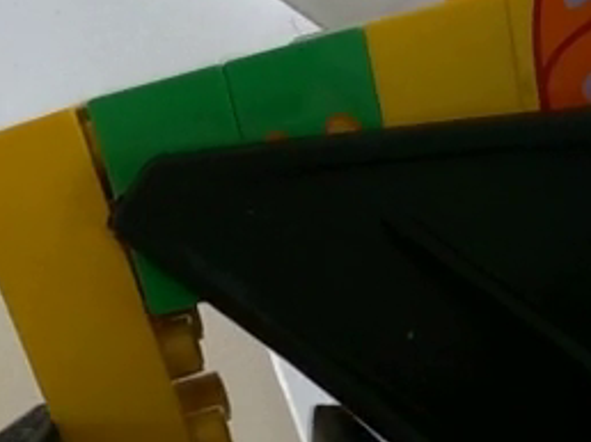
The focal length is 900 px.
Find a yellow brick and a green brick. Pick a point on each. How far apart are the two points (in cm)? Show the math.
Yellow brick: pixel (28, 177), depth ≈ 12.4 cm
Green brick: pixel (287, 90), depth ≈ 12.0 cm
Difference across the image ≈ 3.7 cm
Depth difference = 12.4 - 12.0 = 0.4 cm
Total distance = √(difference across the image² + depth difference²) = √(3.7² + 0.4²) = 3.7 cm
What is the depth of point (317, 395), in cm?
58.4
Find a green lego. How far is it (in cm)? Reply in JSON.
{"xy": [179, 113], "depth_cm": 12.2}
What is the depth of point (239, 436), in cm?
37.8
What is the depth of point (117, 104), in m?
0.12
